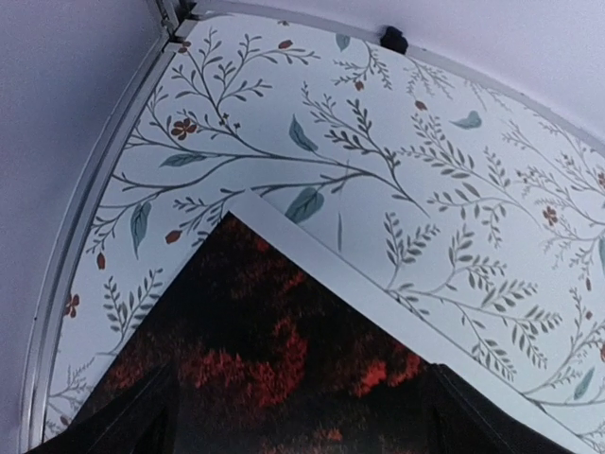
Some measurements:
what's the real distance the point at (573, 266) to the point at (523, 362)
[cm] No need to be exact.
About 8 centimeters, straight-line.
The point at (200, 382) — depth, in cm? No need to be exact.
About 15 centimeters.
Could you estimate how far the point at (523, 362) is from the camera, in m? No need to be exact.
Around 0.16 meters.
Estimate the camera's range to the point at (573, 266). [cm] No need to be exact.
It's roughly 18 centimeters from the lens.
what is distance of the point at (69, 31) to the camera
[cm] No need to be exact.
Around 15 centimeters.
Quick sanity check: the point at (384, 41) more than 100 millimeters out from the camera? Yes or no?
Yes.
